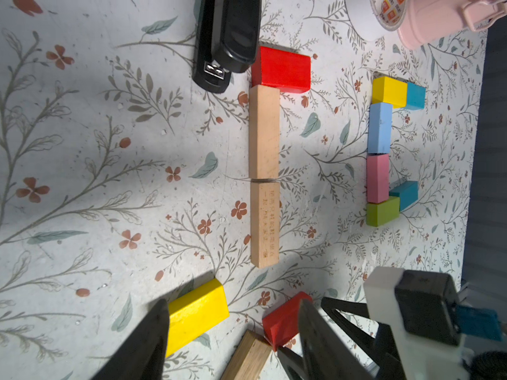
Q1. distance from fingertips to the longer wood block at pixel 263,156? (Unit: millimetres)
A1. 124 millimeters

Q2. How much more forward travel do the fingers need to be level with the light blue block at pixel 379,117? (Unit: millimetres)
A2. 220 millimeters

Q3. To get the tool pointing straight at the light blue block at pixel 379,117, which way do I go and by how much? (Unit: millimetres)
A3. 189 millimeters right, 42 millimeters up

Q4. Compute the distance from the fingertips to the small plain wood block at pixel 263,190. (Unit: millimetres)
A4. 112 millimeters

